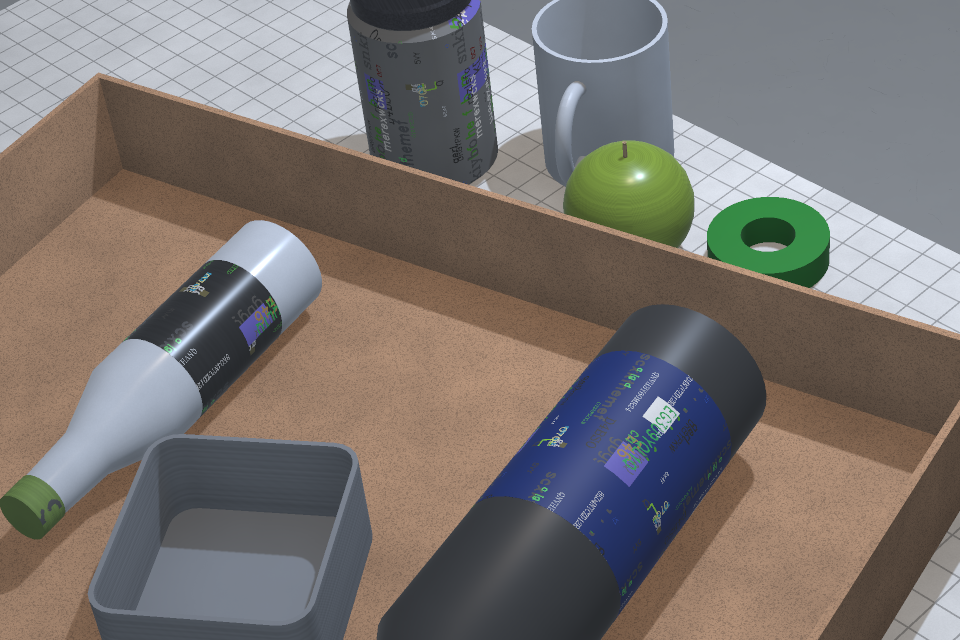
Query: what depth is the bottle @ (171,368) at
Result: 1.17 m
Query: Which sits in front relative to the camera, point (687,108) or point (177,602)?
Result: point (177,602)
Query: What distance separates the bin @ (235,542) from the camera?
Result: 1.14 m
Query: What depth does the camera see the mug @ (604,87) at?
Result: 1.29 m
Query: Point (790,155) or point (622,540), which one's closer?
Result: point (622,540)
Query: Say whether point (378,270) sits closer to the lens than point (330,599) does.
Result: nope
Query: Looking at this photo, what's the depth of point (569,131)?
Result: 1.28 m
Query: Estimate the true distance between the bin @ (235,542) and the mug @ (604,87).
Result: 0.36 m
